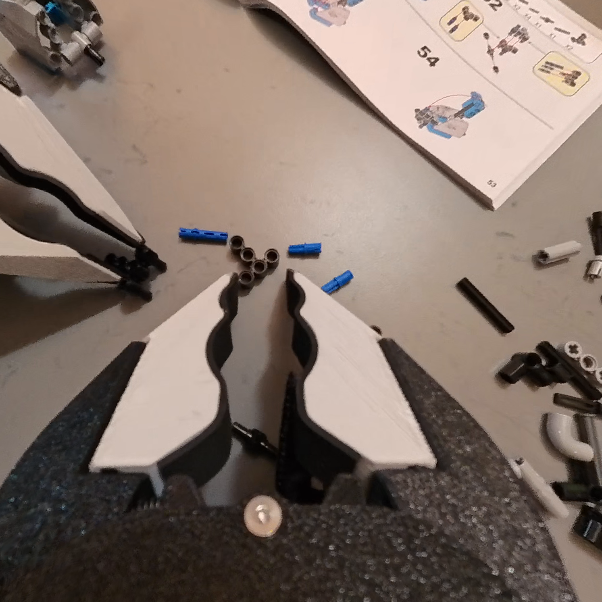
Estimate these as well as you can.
Guess how far the surface at 388,36 is from the lens. Report lengths in cm.
Answer: around 18.6 cm
Depth estimate for the matching connector at 253,258, please. Report lengths in cm.
Answer: around 15.6 cm
what's the gap in depth from the surface at 239,451 to the surface at 381,238
Report lengths in cm.
Answer: around 2.9 cm
How much distance lies between the surface at 239,451 and the matching connector at 253,258, point to point in cm?
Answer: around 8.9 cm
Distance of the table at 215,138 from the lens in cm?
Answer: around 17.3 cm
